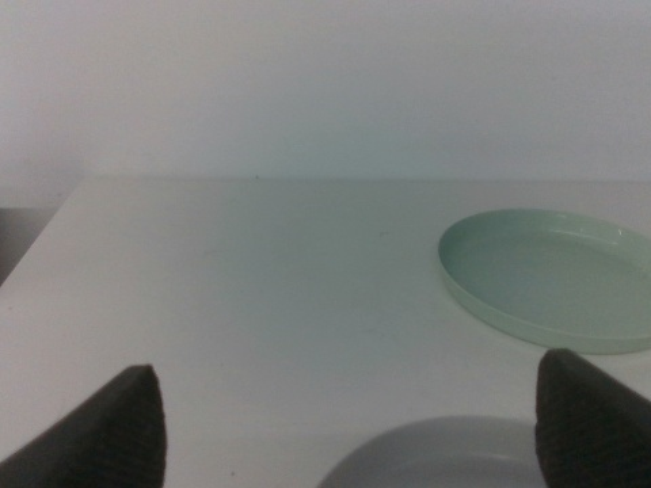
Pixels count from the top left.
Query: Quick one: depth of the point at (639, 53) in cm? Digits only.
Result: 58.9
Query: Is the mint green bowl at pixel (566, 277) in front of the grey bowl at pixel (445, 454), as seen from the camera?
Result: no
Query: How far off is the grey bowl at pixel (445, 454) from the mint green bowl at pixel (566, 277) in cm? Digits only.
Result: 22.5
